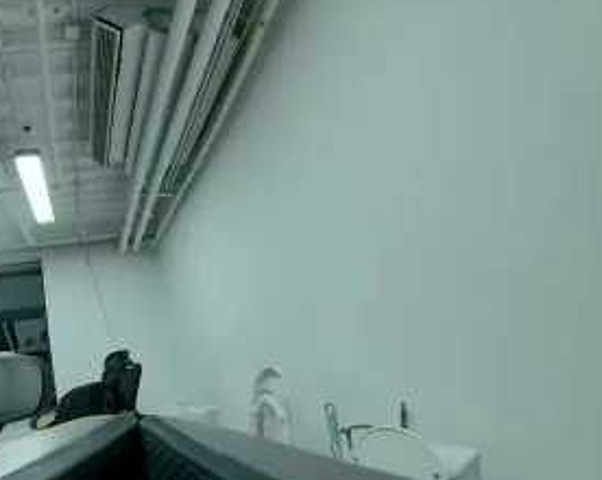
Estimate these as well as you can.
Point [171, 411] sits 2.9 m from the camera.
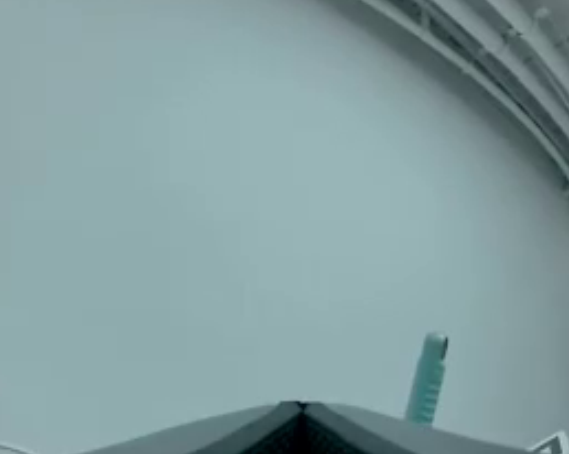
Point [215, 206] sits 0.9 m from the camera.
